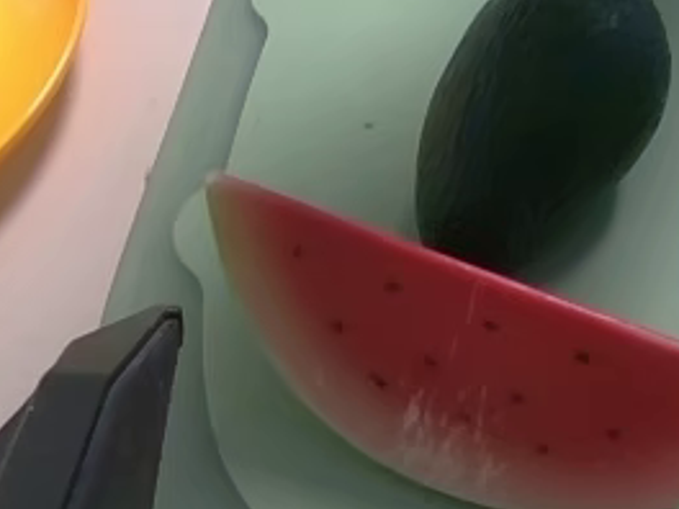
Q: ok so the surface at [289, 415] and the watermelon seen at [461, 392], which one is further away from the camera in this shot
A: The surface at [289, 415]
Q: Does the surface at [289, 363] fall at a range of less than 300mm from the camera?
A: Yes
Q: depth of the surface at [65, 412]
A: Approx. 97mm
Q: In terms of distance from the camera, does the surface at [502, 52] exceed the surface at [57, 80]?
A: No
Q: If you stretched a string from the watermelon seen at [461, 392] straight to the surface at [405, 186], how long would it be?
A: Approx. 102mm
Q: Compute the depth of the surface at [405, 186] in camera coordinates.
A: Approx. 299mm
